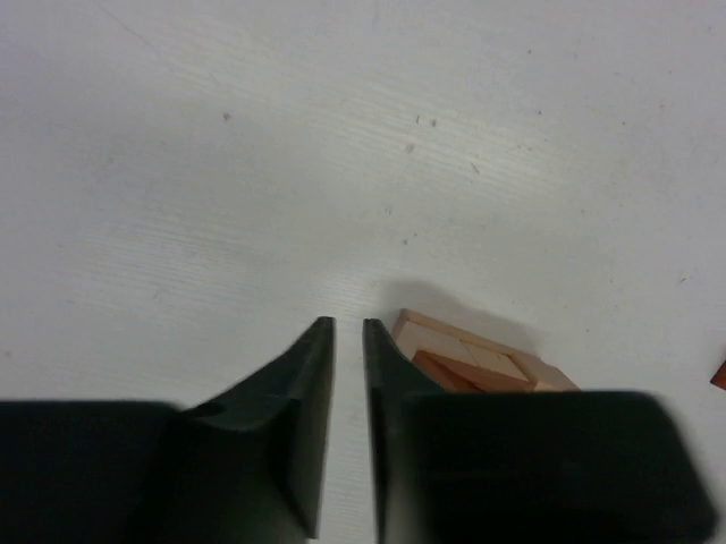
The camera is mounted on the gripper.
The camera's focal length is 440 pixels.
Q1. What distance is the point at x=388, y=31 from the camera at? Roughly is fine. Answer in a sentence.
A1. Along the camera's viewing axis, the point at x=388, y=31 is 20 centimeters out.

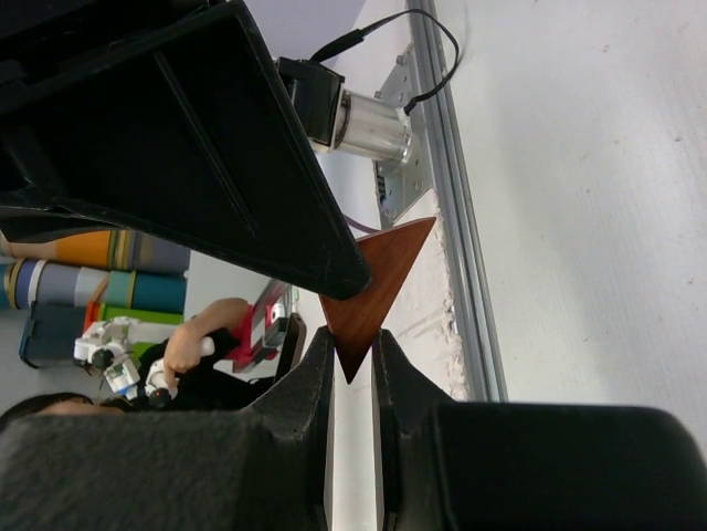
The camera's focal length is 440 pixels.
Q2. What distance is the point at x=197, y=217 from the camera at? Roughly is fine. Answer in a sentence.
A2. Along the camera's viewing axis, the point at x=197, y=217 is 11 centimeters out.

